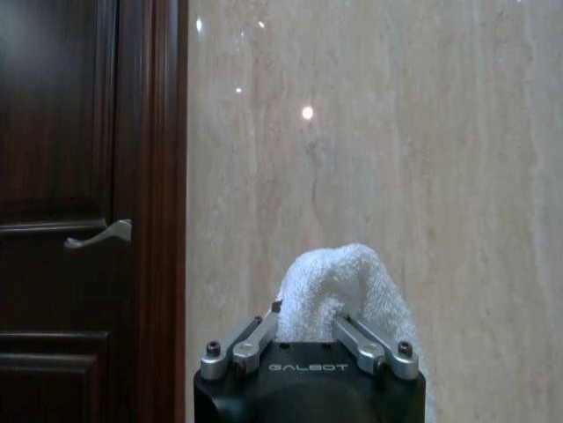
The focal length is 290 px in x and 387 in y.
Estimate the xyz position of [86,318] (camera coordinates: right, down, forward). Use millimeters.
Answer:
(-326, 127, 473)

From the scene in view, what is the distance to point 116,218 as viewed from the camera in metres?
0.466

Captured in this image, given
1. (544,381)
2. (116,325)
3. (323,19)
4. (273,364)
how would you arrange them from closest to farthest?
(273,364)
(544,381)
(323,19)
(116,325)

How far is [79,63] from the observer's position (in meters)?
0.502

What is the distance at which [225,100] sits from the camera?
343 mm

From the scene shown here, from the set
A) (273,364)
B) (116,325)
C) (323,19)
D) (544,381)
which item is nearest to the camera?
(273,364)

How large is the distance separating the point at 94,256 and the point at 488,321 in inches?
21.42

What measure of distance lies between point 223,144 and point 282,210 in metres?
0.093

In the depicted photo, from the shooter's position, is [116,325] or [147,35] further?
[116,325]

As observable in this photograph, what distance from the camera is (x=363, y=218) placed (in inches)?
11.62

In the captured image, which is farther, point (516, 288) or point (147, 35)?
point (147, 35)

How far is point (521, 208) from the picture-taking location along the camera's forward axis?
0.262 metres

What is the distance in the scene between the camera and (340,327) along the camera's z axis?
151mm

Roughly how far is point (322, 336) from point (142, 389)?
9.71 inches

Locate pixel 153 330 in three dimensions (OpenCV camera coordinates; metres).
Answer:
(-0.140, 0.093, 0.309)

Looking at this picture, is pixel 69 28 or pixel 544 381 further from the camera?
pixel 69 28

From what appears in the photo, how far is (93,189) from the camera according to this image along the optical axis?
475mm

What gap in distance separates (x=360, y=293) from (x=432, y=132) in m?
0.184

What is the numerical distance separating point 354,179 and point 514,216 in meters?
0.145

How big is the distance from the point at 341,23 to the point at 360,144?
0.109 m

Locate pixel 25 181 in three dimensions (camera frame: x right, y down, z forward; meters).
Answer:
(-0.453, -0.045, 0.502)

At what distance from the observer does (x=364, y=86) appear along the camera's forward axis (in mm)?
309

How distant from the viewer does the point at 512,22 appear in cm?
28.1
